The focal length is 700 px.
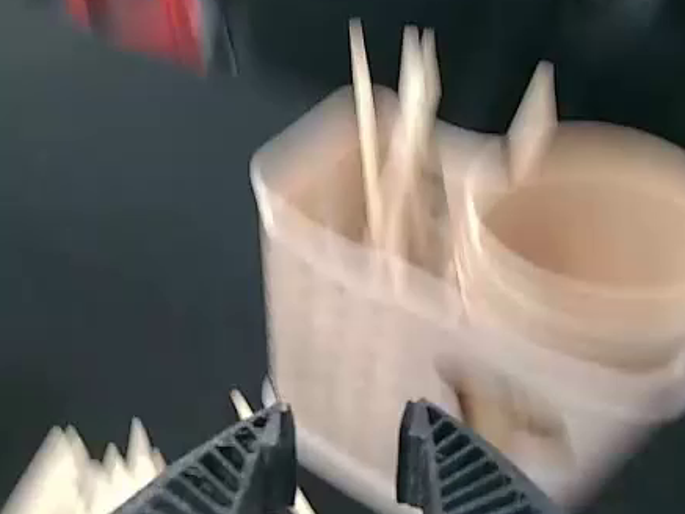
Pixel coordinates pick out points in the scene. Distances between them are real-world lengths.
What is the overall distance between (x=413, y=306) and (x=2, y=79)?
0.458 metres

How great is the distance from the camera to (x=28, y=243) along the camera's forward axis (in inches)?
17.41

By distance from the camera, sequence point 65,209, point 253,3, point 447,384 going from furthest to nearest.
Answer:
point 253,3 > point 65,209 > point 447,384

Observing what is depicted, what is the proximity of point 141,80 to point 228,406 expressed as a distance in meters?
0.311

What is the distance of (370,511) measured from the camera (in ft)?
1.066

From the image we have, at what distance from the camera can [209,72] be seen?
58.2cm

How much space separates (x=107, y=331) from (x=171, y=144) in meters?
0.172

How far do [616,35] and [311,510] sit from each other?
74.7 cm

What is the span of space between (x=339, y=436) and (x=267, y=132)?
0.283 m

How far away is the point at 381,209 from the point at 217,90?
310 millimetres

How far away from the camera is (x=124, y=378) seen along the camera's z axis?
0.372 m

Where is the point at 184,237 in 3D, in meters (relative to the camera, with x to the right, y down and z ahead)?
(-0.100, -0.012, 0.451)

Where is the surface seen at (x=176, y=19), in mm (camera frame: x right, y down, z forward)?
(-352, -502, 1555)

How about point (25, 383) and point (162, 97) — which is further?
point (162, 97)

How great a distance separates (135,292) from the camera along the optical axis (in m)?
0.415

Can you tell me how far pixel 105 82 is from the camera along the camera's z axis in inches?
22.24

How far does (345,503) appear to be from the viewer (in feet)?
1.073

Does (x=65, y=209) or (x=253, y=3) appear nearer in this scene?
(x=65, y=209)

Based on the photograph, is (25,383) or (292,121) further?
(292,121)

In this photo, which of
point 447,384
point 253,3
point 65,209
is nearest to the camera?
point 447,384

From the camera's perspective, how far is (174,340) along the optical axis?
39.1 cm

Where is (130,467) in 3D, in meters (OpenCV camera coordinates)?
(-0.102, 0.101, 0.338)

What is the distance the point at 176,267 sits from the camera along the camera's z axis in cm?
43.2
